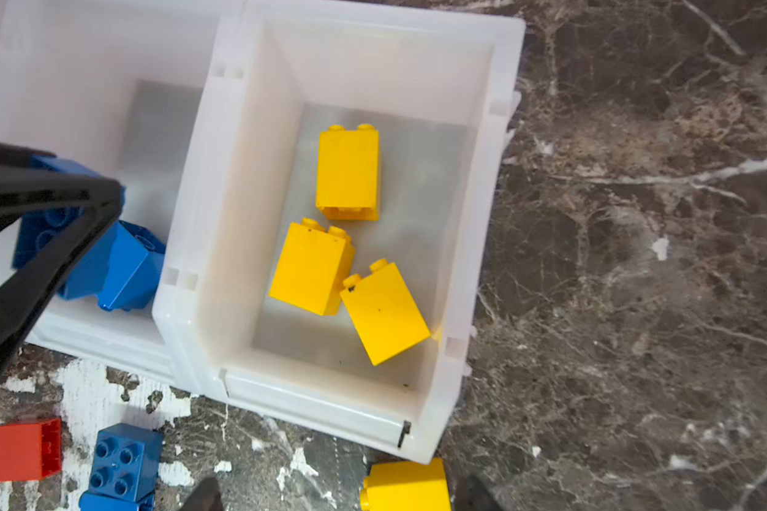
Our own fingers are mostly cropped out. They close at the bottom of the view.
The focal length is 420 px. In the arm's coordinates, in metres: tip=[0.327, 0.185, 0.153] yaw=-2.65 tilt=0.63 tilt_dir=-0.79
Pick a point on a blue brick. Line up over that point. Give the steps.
Blue brick: at (125, 469)
Spot straight below the gripper: (375, 411)
Offset right in the image ≈ -0.147 m
Offset up in the image ≈ -0.040 m
Image right, in the arm's axes = (cos(yaw), sin(yaw)) = (cos(-2.65), sin(-2.65)) = (-0.882, -0.472)
Image up, in the arm's axes = (-sin(yaw), cos(yaw)) = (0.472, -0.882)
Move = offset right × image right + offset up × image up = -0.147 × (-0.882, -0.472) + (-0.040) × (0.472, -0.882) = (0.111, 0.105) m
Goal = tip + move = (0.327, 0.185) + (0.111, 0.105) = (0.438, 0.290) m
Distance to move = √(0.111² + 0.105²) = 0.153 m
Lined up before the move (within 0.02 m)? 0.153 ≥ 0.02, so no
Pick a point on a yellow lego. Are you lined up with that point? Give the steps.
Yellow lego: at (317, 255)
Spot straight below the gripper: (375, 411)
Offset right in the image ≈ -0.029 m
Offset up in the image ≈ 0.070 m
Image right, in the arm's axes = (cos(yaw), sin(yaw)) = (cos(-2.65), sin(-2.65)) = (-0.882, -0.472)
Image up, in the arm's axes = (-sin(yaw), cos(yaw)) = (0.472, -0.882)
Move = offset right × image right + offset up × image up = -0.029 × (-0.882, -0.472) + 0.070 × (0.472, -0.882) = (0.059, -0.048) m
Goal = tip + move = (0.327, 0.185) + (0.059, -0.048) = (0.386, 0.137) m
Distance to move = √(0.059² + (-0.048)²) = 0.076 m
Lined up (within 0.02 m)? 0.076 ≥ 0.02, so no
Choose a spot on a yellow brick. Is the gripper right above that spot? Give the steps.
Yellow brick: at (345, 183)
Spot straight below the gripper: (375, 411)
Offset right in the image ≈ -0.014 m
Offset up in the image ≈ 0.105 m
Image right, in the arm's axes = (cos(yaw), sin(yaw)) = (cos(-2.65), sin(-2.65)) = (-0.882, -0.472)
Image up, in the arm's axes = (-sin(yaw), cos(yaw)) = (0.472, -0.882)
Move = offset right × image right + offset up × image up = -0.014 × (-0.882, -0.472) + 0.105 × (0.472, -0.882) = (0.062, -0.086) m
Goal = tip + move = (0.327, 0.185) + (0.062, -0.086) = (0.389, 0.099) m
Distance to move = √(0.062² + (-0.086)²) = 0.106 m
Lined up (within 0.02 m)? 0.106 ≥ 0.02, so no
